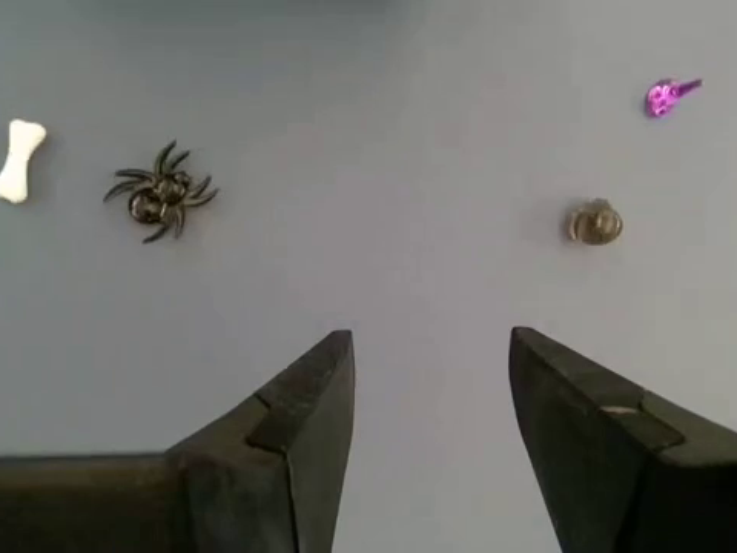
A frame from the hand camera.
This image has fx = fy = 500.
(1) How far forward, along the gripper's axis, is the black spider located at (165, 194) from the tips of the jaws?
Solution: About 7.0cm along the axis.
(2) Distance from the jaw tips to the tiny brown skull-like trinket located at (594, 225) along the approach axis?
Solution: Something like 11.2cm.
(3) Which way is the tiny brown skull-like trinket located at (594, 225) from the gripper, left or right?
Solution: From what I can see, right.
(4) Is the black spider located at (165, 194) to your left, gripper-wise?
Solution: Yes
